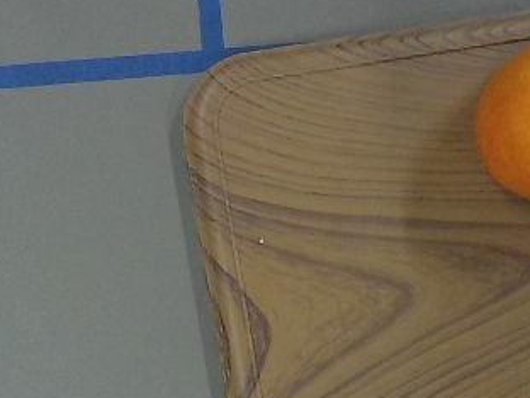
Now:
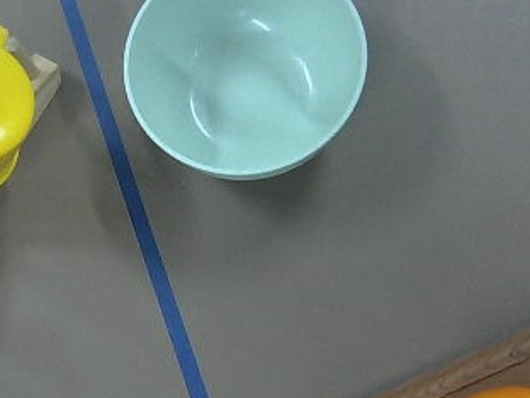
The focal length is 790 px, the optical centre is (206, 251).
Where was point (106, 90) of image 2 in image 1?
out of view
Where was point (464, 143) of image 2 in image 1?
out of view
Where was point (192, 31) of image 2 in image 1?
out of view
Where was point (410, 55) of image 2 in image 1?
out of view
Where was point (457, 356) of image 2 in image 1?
[529, 5]
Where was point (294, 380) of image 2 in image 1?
out of view
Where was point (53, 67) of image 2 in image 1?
out of view
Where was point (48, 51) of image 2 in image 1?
out of view
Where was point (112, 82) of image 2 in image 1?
out of view
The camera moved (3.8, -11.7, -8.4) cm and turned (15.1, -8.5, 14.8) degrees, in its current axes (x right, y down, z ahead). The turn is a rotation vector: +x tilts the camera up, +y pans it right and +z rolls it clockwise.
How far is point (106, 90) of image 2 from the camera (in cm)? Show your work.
In image 1: out of view, so can't triangulate
Depth ≈ 50.6 cm
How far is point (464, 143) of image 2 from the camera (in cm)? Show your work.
In image 1: out of view, so can't triangulate
Depth ≈ 46.8 cm
